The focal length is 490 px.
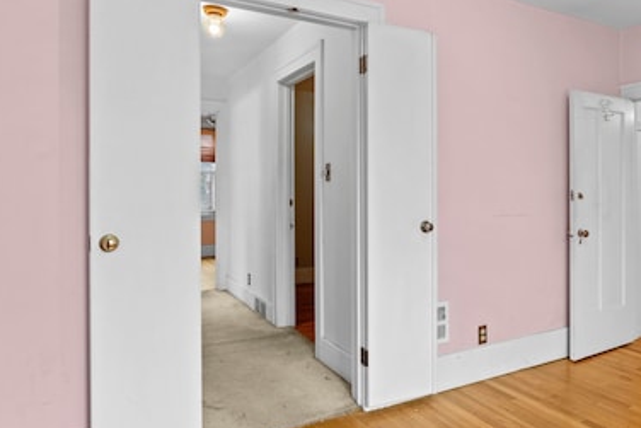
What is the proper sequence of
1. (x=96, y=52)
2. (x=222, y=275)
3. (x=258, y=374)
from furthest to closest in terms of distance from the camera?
(x=222, y=275) > (x=258, y=374) > (x=96, y=52)

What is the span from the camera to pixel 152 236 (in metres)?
2.18

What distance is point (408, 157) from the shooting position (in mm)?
2692

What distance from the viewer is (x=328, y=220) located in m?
3.45

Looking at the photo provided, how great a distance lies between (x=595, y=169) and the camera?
3291 mm

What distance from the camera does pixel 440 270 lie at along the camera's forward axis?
291 cm

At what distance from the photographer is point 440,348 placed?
9.54 ft

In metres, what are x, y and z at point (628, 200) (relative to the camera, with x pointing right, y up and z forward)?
(2.36, 0.10, 3.44)

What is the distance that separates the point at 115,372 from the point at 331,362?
1.52m

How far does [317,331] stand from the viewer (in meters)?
3.56

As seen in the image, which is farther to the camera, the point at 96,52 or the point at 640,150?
the point at 640,150

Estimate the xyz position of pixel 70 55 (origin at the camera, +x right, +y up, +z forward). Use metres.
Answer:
(-0.97, 0.63, 2.11)

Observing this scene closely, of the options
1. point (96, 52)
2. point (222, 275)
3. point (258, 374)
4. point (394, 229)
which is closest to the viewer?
point (96, 52)

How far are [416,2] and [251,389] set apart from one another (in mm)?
2487

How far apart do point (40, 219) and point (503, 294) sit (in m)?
2.55

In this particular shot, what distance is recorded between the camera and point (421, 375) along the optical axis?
278 centimetres

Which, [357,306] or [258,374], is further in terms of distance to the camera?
[258,374]

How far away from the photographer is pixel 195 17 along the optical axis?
2222 millimetres

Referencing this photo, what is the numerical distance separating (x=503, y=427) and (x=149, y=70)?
235 centimetres

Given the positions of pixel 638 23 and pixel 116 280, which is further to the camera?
pixel 638 23

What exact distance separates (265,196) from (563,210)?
2.65m

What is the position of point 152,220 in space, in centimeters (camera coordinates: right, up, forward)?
(-67, -2, 218)

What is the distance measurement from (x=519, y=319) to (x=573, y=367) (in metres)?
0.51
